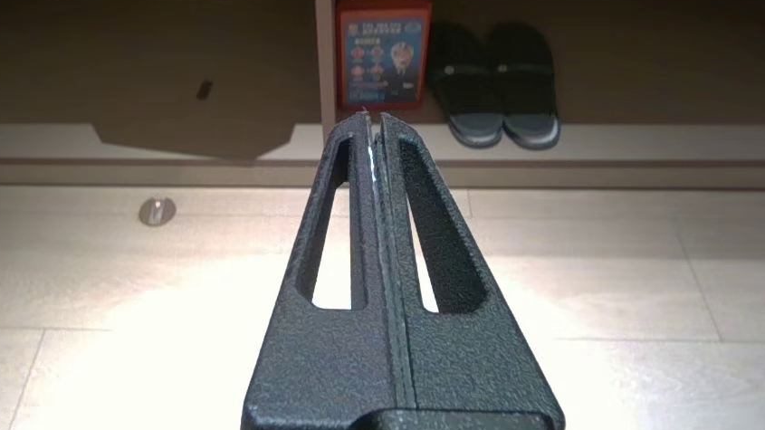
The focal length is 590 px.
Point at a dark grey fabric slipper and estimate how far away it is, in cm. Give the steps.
Pixel: (458, 59)
Edge pixels: (433, 92), (492, 77)
Size in pixels = √((492 − 433)² + (92 − 77)²) = 61 px
Actual size ≈ 10.0 cm
Distance = focal length × actual size ÷ size in pixels = 590 × 10.0 ÷ 61 = 96.7 cm
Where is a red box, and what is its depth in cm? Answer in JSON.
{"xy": [381, 9], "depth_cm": 83.6}
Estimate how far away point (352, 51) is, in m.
0.881
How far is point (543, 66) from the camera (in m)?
0.979
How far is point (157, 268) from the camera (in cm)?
88.1
